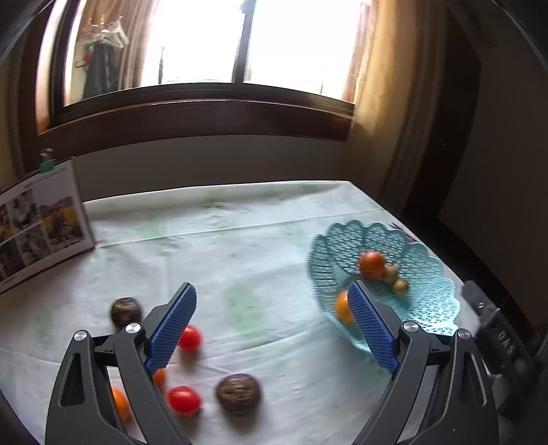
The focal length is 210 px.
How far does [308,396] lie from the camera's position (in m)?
0.15

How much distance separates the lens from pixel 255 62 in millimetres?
595

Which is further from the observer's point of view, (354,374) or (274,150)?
(274,150)

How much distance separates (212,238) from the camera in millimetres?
305

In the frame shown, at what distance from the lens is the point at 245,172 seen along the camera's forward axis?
2.341ft

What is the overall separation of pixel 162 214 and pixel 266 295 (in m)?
0.23

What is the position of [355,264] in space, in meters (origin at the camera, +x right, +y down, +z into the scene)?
(0.122, 0.055, 0.288)

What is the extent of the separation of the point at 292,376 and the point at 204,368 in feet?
0.27

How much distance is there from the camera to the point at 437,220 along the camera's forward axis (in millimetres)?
1854

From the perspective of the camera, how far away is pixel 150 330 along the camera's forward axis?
0.07 metres

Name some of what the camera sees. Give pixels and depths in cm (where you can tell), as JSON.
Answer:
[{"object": "photo calendar", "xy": [38, 226]}, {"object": "light-blue lattice basket", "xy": [428, 291], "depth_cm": 23.0}]

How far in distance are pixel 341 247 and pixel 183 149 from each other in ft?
1.79

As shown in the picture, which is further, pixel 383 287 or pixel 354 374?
pixel 383 287

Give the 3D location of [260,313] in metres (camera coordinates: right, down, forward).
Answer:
(-0.013, 0.096, 0.219)

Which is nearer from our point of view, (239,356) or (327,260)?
(239,356)

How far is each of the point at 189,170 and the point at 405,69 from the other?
2.862ft

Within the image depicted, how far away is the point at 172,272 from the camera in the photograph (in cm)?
24.3

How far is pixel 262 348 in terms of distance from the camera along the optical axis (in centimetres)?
18.6
